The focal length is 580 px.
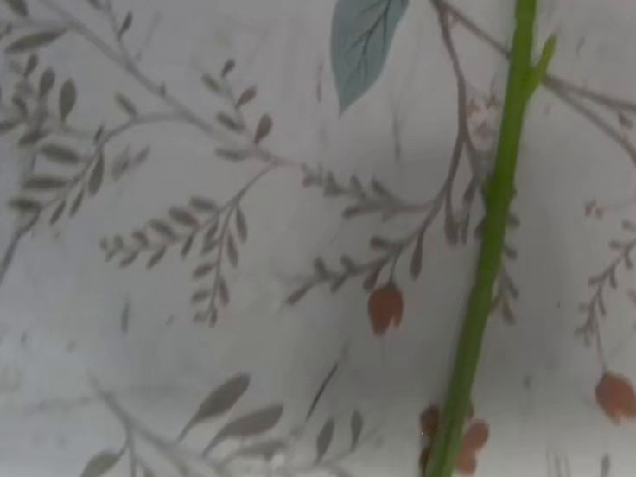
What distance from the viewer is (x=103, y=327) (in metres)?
0.140

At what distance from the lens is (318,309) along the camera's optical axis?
0.133 meters

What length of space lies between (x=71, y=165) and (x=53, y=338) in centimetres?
3.5

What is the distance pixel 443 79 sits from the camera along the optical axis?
0.131 m

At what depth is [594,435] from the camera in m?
0.123

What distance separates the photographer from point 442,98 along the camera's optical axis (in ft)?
0.430

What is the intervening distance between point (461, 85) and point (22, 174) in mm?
97

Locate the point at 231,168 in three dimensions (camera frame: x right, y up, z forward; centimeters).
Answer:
(-1.7, 1.5, 13.7)

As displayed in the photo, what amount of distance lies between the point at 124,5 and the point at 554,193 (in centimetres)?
10.4

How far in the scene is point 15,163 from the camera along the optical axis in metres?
0.144

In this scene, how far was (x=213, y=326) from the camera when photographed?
136 millimetres

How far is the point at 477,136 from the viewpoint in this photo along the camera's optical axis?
129mm

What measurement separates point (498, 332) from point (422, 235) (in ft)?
0.088

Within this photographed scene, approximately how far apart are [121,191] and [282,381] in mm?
52

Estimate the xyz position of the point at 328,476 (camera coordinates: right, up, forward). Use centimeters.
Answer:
(0.4, -4.8, 13.1)

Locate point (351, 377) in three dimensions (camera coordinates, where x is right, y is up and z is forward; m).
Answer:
(0.008, -0.029, 0.131)

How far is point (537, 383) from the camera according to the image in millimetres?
125

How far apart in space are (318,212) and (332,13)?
0.043m
